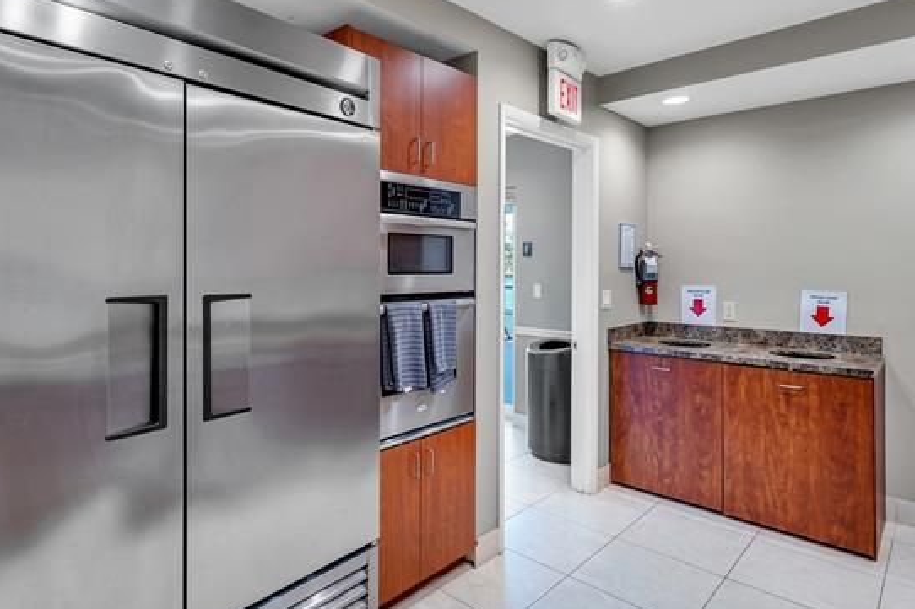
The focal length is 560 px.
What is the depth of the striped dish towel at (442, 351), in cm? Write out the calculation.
Opposite edges: (440, 300), (442, 388)
Real size ≈ 37.0 cm
Size in the image = √((442 - 440)² + (388 - 300)²) = 88 px
Distance from the camera = focal length × real size / size in the image = 560 × 37.0 / 88 = 235.5 cm
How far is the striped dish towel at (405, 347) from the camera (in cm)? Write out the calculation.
Opposite edges: (403, 301), (405, 392)
Real size ≈ 35.9 cm
Size in the image = √((405 - 403)² + (392 - 301)²) = 91 px
Distance from the camera = focal length × real size / size in the image = 560 × 35.9 / 91 = 220.9 cm
